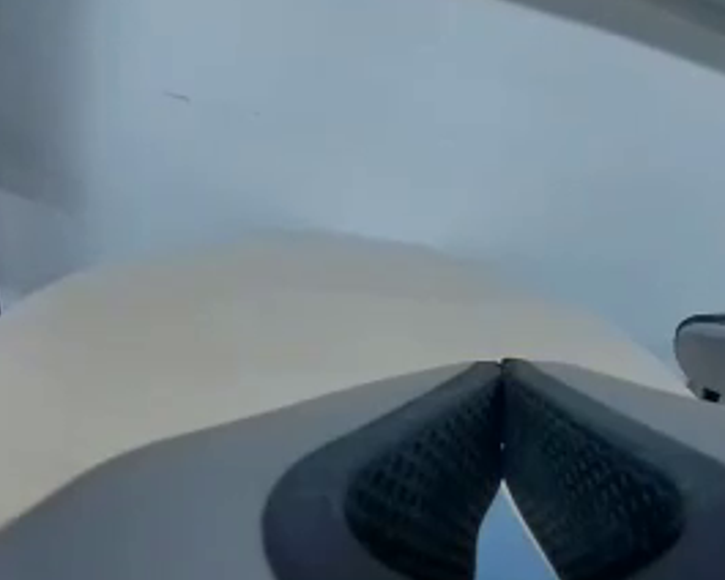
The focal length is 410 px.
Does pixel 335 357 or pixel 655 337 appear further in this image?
pixel 655 337

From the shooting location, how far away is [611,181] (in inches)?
34.11

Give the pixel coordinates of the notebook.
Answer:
(518, 573)

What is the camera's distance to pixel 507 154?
867mm

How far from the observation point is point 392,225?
99.0 centimetres

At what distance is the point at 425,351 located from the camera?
655 millimetres

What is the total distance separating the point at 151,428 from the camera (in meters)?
0.490

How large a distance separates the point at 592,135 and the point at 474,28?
1.258ft

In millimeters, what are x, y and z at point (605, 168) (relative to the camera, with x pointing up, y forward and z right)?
(276, 851, 583)

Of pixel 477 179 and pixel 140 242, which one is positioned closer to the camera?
pixel 477 179

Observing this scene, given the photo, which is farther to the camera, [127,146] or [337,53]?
[127,146]

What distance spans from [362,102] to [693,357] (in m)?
0.852

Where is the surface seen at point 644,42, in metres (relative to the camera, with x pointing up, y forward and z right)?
(0.560, 0.684, 0.638)

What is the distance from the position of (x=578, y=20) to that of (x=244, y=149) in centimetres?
82.7

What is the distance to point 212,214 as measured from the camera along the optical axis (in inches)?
40.62

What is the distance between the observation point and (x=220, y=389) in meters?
0.555

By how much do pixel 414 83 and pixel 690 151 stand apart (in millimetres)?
752

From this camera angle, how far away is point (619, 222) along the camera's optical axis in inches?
36.13
